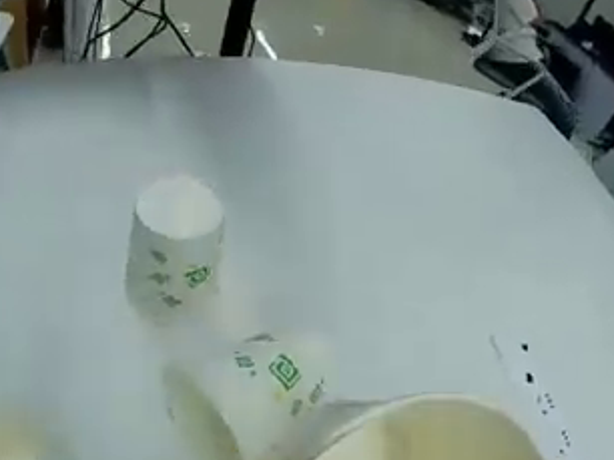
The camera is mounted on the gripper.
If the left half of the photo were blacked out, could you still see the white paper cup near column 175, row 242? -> no
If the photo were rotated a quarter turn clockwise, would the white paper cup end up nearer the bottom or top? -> top
